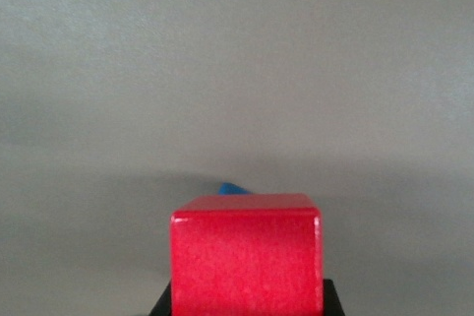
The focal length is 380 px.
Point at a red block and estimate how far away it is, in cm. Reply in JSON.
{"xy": [246, 252], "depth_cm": 12.5}
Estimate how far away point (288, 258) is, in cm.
12.5
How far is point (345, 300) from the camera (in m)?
0.25
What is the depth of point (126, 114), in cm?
21.6
